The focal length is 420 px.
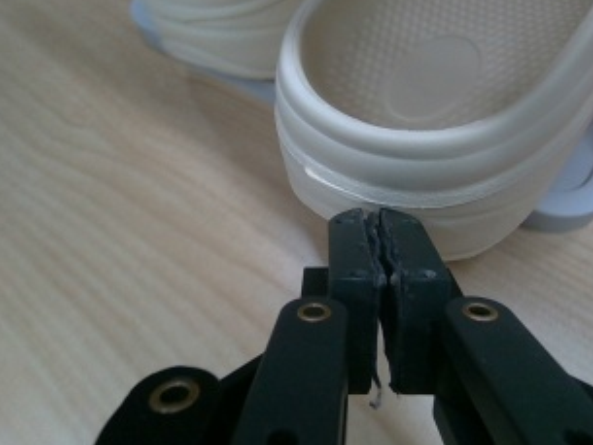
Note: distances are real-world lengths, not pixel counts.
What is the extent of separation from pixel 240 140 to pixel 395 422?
126 mm

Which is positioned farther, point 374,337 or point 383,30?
point 383,30

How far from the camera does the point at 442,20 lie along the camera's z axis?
0.121m

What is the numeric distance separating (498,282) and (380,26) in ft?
0.296

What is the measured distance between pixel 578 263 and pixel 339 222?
9.4cm

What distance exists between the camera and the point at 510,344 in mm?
60

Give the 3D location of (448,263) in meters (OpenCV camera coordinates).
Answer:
(0.053, 0.014, 0.142)

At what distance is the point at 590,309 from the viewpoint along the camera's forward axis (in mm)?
127

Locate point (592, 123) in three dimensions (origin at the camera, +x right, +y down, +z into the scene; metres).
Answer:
(0.108, -0.036, 0.144)

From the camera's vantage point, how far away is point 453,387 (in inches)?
2.68

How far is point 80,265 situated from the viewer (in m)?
0.174

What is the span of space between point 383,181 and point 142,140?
5.45 inches

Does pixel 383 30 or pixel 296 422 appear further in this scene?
pixel 383 30

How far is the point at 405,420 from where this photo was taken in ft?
0.408

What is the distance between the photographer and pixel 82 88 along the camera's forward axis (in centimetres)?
22.2

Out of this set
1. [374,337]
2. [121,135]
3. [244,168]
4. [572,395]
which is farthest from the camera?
[121,135]

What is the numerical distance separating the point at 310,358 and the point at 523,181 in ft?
0.234

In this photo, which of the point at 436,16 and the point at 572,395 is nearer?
the point at 572,395

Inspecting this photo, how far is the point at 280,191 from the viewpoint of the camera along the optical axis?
171 millimetres

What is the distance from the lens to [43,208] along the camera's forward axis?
0.624 ft

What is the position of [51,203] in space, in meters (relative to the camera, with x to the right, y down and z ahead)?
(-0.104, -0.008, 0.191)

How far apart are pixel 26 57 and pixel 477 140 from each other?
0.251 m

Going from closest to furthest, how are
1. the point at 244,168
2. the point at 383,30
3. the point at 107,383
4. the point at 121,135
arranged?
the point at 383,30 < the point at 107,383 < the point at 244,168 < the point at 121,135
